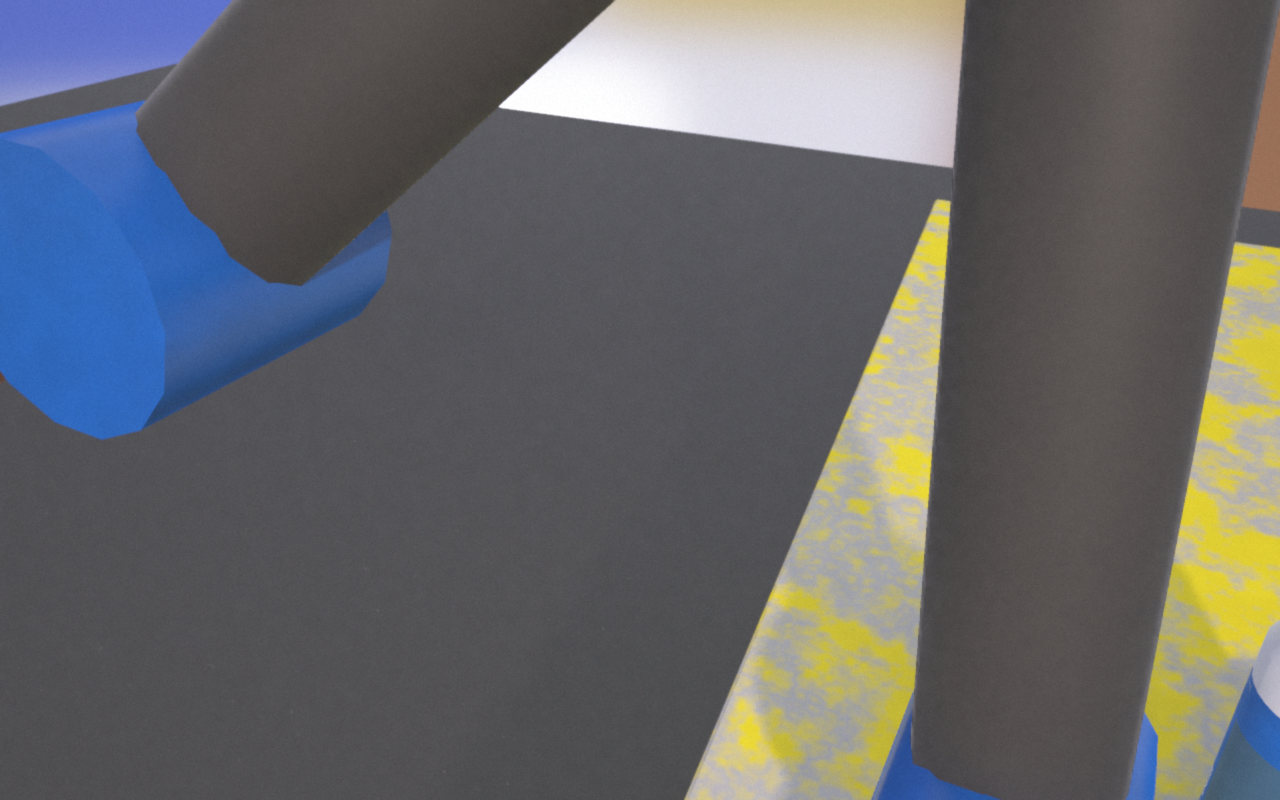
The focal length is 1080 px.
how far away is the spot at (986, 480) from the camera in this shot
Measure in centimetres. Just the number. 24
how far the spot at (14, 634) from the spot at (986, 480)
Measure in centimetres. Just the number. 191
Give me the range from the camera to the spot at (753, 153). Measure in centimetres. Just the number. 456
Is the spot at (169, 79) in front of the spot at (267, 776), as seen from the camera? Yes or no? Yes
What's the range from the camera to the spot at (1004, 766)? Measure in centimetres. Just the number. 26
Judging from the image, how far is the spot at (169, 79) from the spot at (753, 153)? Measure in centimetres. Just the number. 445
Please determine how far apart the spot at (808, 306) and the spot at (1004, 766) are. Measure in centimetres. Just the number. 290
